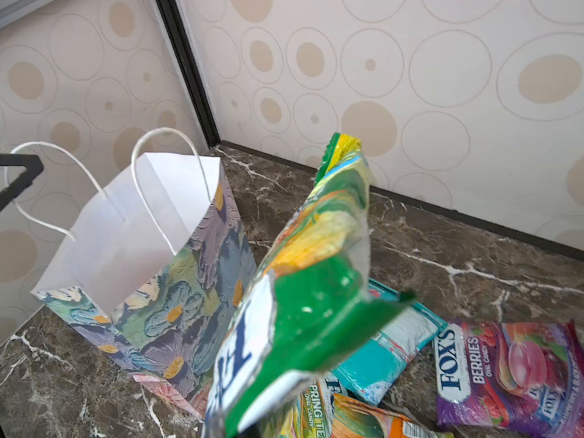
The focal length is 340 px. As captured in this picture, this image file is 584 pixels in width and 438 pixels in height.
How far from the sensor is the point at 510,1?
447mm

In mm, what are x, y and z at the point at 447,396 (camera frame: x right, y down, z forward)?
(174, 193, 415)

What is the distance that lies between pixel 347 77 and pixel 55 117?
1.798 feet

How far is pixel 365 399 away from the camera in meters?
0.421

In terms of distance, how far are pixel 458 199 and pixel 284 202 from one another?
308 mm

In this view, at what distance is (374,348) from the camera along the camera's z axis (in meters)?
0.452

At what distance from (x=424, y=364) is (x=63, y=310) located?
44.4 cm

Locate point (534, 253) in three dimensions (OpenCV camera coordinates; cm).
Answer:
(34.7, 5.0, 56.2)

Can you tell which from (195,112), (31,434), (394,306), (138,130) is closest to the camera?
(394,306)

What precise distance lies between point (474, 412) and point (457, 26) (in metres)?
0.439

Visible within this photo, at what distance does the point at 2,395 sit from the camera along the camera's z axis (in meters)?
0.487

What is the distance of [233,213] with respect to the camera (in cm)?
39.7

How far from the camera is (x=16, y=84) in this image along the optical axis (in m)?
0.519

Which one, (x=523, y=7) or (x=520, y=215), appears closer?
(x=523, y=7)

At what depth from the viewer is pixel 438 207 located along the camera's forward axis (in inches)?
26.30

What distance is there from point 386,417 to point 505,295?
0.249 meters

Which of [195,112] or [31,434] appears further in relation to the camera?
[195,112]

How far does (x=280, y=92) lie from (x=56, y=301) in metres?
0.569

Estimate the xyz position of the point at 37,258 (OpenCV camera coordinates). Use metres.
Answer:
(-0.541, 0.078, 0.624)

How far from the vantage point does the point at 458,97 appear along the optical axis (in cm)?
54.5

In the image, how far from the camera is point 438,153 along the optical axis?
0.616m

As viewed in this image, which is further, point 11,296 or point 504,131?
point 11,296

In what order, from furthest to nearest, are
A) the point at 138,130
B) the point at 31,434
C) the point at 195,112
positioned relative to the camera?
1. the point at 195,112
2. the point at 138,130
3. the point at 31,434
